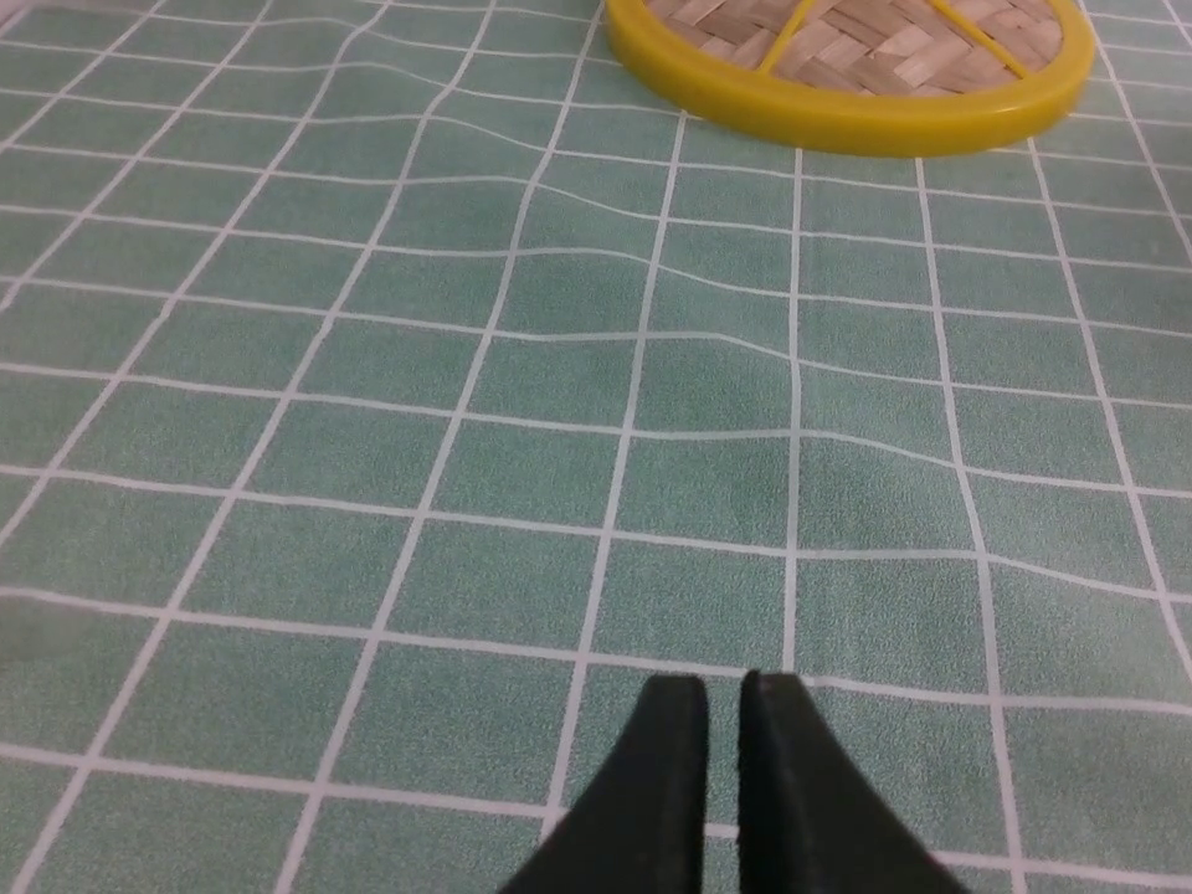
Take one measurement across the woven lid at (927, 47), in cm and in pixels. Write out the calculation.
Real size ≈ 15.9 cm
Edge pixels: (698, 47), (1059, 47)
Size in pixels = 1059 - 698 = 361 px
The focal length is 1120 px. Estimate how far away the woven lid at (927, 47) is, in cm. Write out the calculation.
Depth = focal length * real size / size in pixels = 1120 * 15.9 / 361 = 49.3 cm
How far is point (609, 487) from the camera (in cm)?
30.5
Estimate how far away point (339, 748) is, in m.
0.243
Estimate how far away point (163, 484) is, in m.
0.293
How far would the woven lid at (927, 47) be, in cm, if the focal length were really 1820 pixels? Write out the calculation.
Depth = focal length * real size / size in pixels = 1820 * 15.9 / 361 = 80.2 cm
